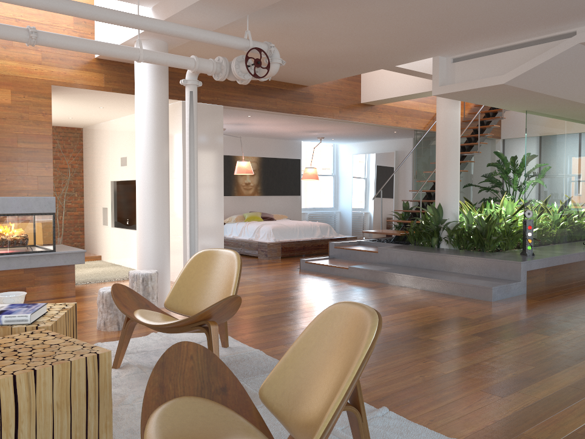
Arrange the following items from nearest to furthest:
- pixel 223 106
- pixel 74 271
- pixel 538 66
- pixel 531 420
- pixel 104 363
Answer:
1. pixel 104 363
2. pixel 531 420
3. pixel 538 66
4. pixel 74 271
5. pixel 223 106

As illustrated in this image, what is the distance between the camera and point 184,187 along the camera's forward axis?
6665 mm

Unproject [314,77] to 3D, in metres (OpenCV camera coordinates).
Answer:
(0.30, -1.93, 7.30)

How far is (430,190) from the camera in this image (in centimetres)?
900

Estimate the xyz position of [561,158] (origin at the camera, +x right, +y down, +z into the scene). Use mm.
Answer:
(4006, -915, 8069)

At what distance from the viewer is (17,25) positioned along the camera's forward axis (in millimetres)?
5383

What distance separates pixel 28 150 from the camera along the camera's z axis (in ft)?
18.0

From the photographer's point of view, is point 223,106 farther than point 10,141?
Yes

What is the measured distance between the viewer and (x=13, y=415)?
182cm

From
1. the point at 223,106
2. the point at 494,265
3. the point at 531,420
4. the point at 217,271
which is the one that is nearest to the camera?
the point at 531,420

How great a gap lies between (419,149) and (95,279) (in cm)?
601

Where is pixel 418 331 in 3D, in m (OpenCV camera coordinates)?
(1.04, 0.92, 4.45)

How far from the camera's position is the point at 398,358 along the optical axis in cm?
372

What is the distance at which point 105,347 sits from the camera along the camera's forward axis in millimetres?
3932

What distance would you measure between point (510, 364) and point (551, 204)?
5071mm

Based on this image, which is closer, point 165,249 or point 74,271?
point 165,249

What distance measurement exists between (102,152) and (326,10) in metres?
5.32

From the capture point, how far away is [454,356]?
12.4 ft

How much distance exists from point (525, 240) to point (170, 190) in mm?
4475

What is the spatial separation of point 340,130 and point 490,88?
4816 millimetres

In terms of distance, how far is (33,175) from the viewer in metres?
5.54

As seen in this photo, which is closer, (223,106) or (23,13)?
(23,13)

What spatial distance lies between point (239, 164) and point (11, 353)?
7479mm
